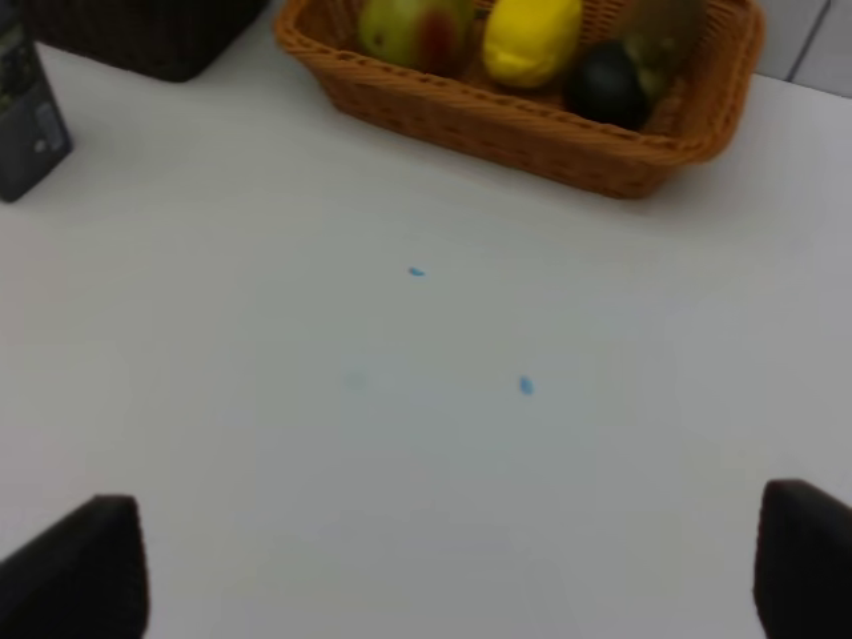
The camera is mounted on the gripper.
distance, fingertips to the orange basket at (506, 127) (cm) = 40.9
